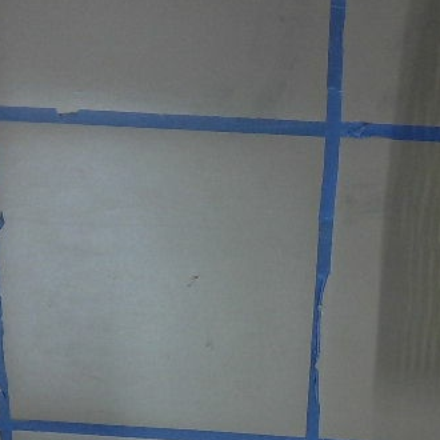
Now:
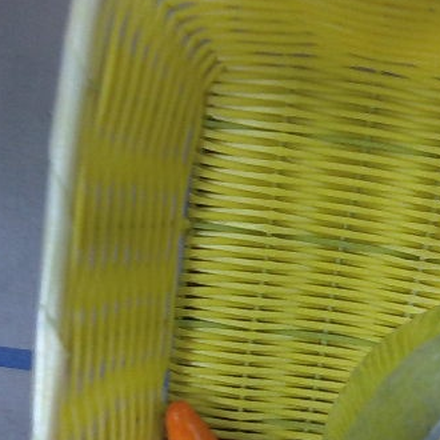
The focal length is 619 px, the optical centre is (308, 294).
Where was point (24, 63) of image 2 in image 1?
out of view
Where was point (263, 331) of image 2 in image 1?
out of view
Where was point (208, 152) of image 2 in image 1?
out of view
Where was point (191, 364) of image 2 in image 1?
out of view
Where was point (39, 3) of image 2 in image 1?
out of view
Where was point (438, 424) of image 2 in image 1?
out of view
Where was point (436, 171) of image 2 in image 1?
out of view
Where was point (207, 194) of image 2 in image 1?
out of view
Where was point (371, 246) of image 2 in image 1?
out of view
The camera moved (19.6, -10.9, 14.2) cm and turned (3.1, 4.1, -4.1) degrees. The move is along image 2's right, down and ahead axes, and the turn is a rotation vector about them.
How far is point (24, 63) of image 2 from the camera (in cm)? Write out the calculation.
In image 1: out of view, so can't triangulate
Estimated depth ≈ 25.7 cm
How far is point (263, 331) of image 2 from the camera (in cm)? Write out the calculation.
In image 1: out of view, so can't triangulate
Estimated depth ≈ 27.4 cm
